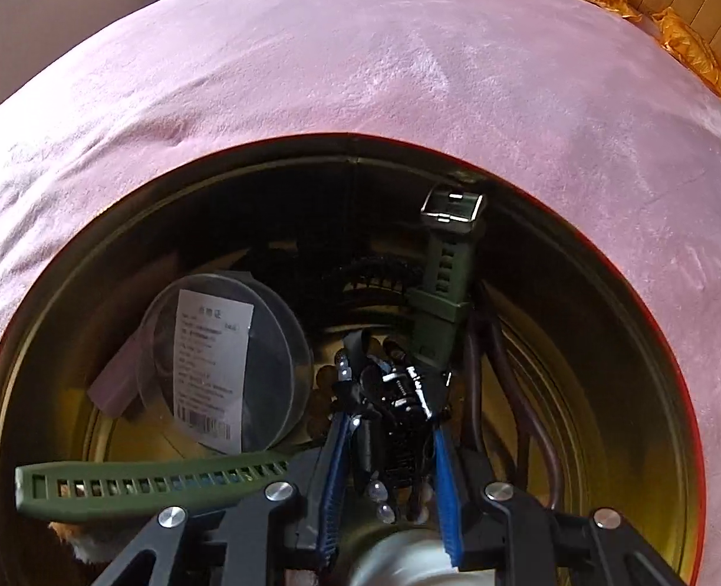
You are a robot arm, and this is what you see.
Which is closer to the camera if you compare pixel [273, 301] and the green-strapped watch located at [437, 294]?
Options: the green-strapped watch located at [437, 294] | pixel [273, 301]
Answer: pixel [273, 301]
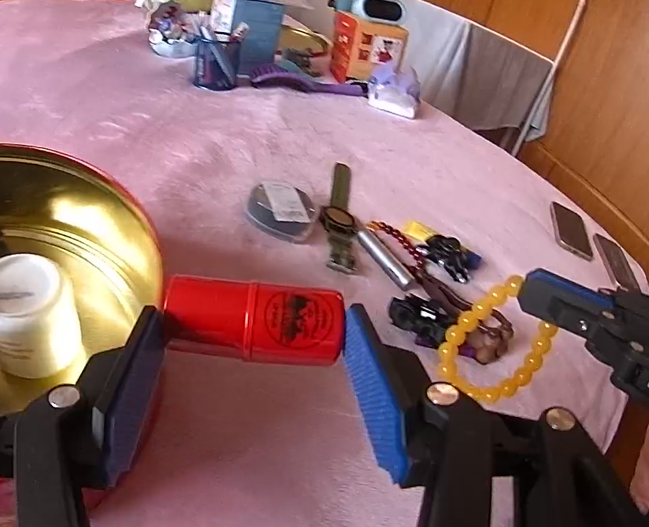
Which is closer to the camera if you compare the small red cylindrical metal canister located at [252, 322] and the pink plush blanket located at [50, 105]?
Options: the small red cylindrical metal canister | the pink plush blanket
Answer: the small red cylindrical metal canister
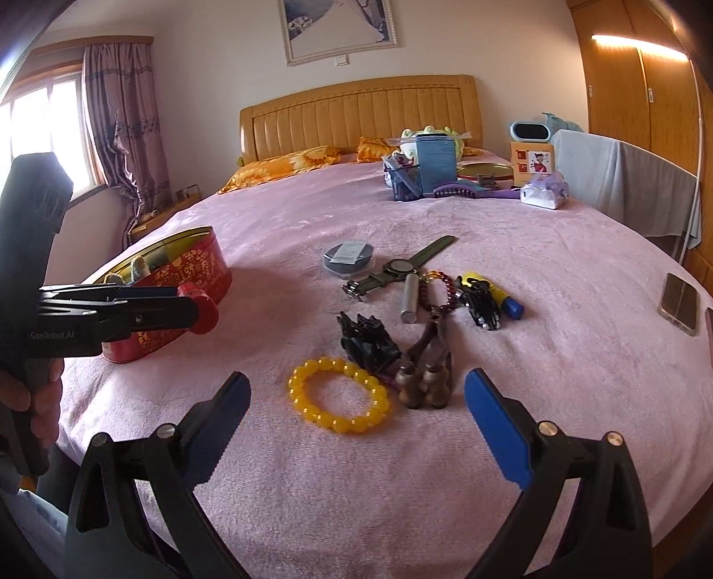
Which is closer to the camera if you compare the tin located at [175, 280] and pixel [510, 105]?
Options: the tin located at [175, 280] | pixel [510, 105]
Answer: the tin located at [175, 280]
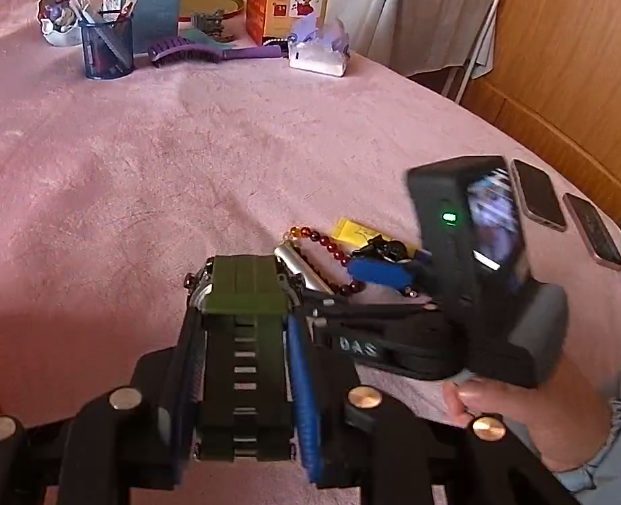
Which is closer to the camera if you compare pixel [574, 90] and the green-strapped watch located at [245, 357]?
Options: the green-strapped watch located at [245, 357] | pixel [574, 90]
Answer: the green-strapped watch located at [245, 357]
